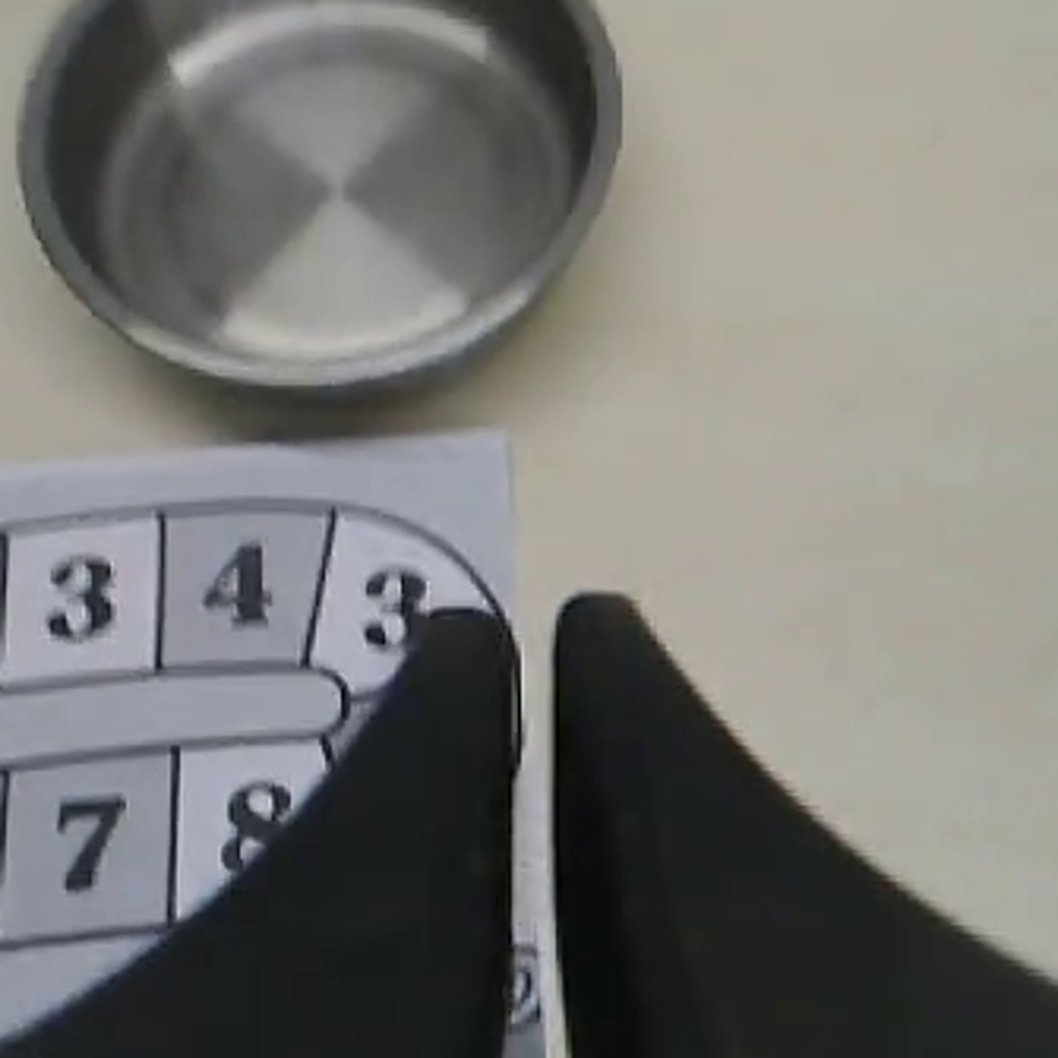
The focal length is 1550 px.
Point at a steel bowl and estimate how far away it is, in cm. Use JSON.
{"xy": [64, 137], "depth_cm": 47.6}
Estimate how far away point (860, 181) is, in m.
0.50
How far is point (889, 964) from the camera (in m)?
0.07
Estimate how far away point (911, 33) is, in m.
0.53
